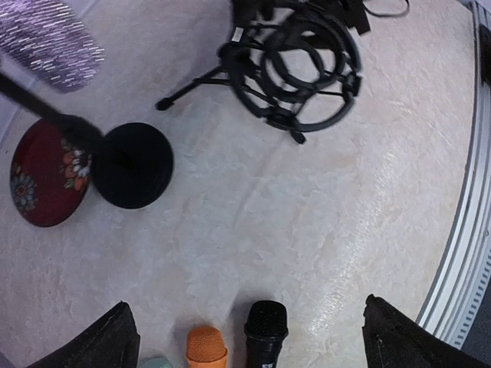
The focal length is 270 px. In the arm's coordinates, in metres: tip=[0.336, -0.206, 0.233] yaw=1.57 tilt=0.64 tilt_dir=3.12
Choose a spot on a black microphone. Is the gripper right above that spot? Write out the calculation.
Black microphone: pixel (265, 329)
Where the gripper would land: (245, 262)
Error right in the image ≈ 0.019 m
Error up in the image ≈ -0.071 m
Image right, in the arm's axes = (cos(yaw), sin(yaw)) = (cos(1.57), sin(1.57)) = (0.001, 1.000)
Image up, in the arm's axes = (-sin(yaw), cos(yaw)) = (-1.000, 0.001)
Move = error right * image right + error up * image up = 0.019 * (0.001, 1.000) + (-0.071) * (-1.000, 0.001) = (0.071, 0.019) m
Goal = tip + move = (0.336, -0.206) + (0.071, 0.019) = (0.407, -0.187) m
Distance to move = sqrt(0.071^2 + 0.019^2) = 0.073 m
Lined up (within 0.02 m)? 0.073 >= 0.02, so no
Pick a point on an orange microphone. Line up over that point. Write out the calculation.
Orange microphone: pixel (207, 350)
Where the gripper would land: (245, 262)
Error right in the image ≈ -0.043 m
Error up in the image ≈ -0.097 m
Image right, in the arm's axes = (cos(yaw), sin(yaw)) = (cos(1.57), sin(1.57)) = (0.001, 1.000)
Image up, in the arm's axes = (-sin(yaw), cos(yaw)) = (-1.000, 0.001)
Move = error right * image right + error up * image up = -0.043 * (0.001, 1.000) + (-0.097) * (-1.000, 0.001) = (0.097, -0.043) m
Goal = tip + move = (0.336, -0.206) + (0.097, -0.043) = (0.433, -0.249) m
Distance to move = sqrt(0.097^2 + (-0.043)^2) = 0.106 m
Lined up to begin with (within 0.02 m)? 0.106 >= 0.02, so no
